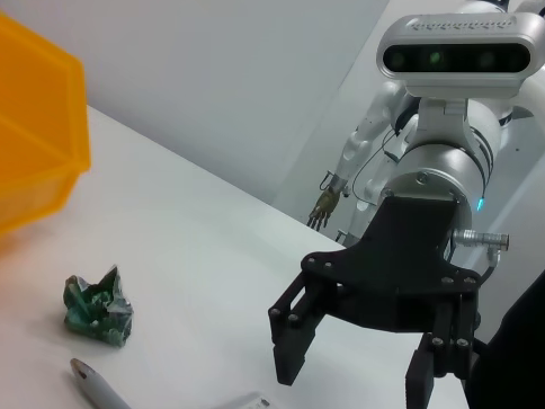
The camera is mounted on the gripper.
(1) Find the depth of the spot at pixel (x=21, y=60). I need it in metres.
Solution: Roughly 0.457 metres.
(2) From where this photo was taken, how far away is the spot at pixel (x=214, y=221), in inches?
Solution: Its depth is about 26.4 inches.
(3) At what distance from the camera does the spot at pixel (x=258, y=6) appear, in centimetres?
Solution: The camera is 78.0 centimetres from the spot at pixel (x=258, y=6).
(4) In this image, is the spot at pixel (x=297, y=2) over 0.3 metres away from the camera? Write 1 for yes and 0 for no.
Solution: 1
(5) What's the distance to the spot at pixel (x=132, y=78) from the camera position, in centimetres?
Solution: Estimated at 81.5 centimetres.
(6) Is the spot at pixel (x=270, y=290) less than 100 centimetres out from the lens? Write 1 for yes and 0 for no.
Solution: 1
